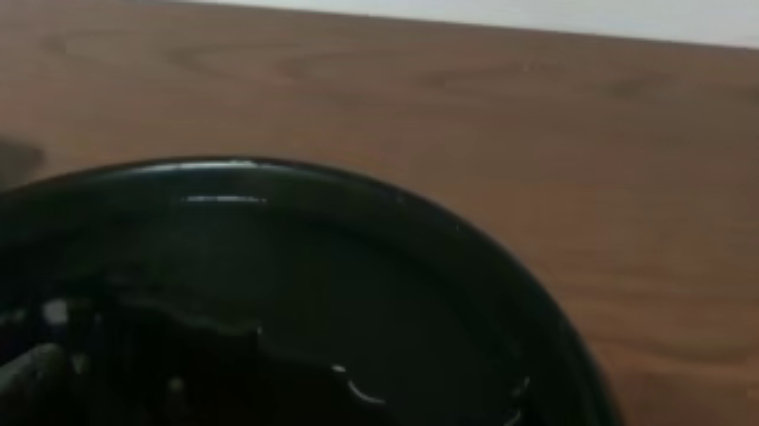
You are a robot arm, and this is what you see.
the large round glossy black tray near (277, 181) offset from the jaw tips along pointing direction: 27.2 cm.
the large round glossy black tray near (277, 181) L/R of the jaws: Left.
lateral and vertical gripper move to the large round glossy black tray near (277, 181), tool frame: 8.4 cm to the left, 12.3 cm down.
